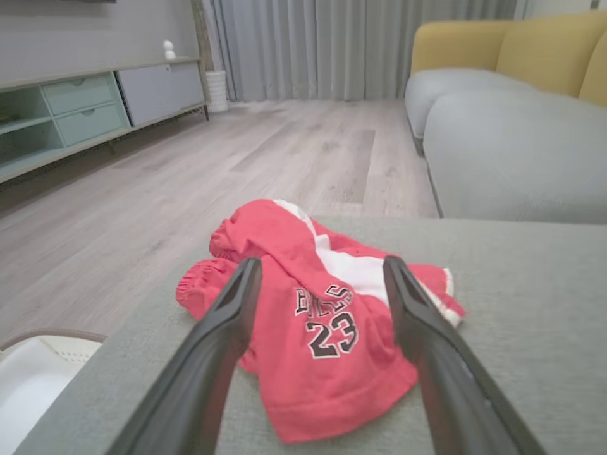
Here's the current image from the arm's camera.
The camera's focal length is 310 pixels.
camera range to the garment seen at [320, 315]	0.21 metres.
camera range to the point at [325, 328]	0.20 metres.
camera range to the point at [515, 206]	0.51 metres.
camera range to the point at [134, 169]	1.79 metres.
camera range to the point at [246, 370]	0.19 metres.
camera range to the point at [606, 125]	0.69 metres.
